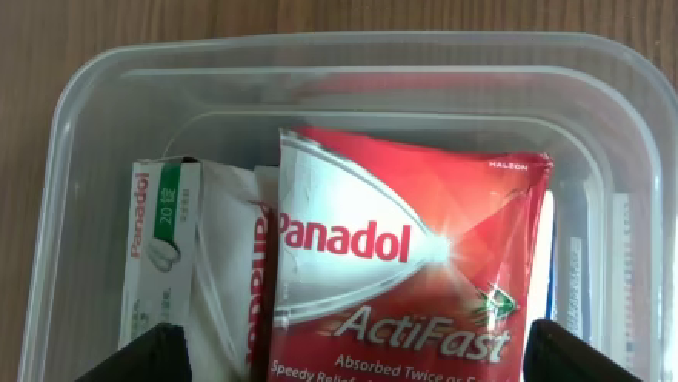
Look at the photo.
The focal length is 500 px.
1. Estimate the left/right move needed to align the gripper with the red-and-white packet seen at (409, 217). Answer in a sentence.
The left-right offset of the red-and-white packet with respect to the end effector is 17 mm right.
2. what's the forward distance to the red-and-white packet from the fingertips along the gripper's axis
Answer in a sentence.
In the gripper's forward direction, the gap from the tips to the red-and-white packet measures 35 mm.
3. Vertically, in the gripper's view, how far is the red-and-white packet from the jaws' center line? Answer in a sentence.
The gripper's vertical error to the red-and-white packet, expressed in its own frame, is 8 mm up.
